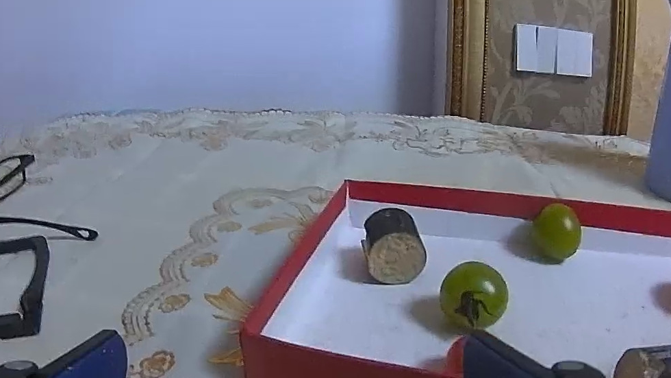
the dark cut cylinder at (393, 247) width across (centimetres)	3.3
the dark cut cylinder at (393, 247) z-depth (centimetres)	27.6
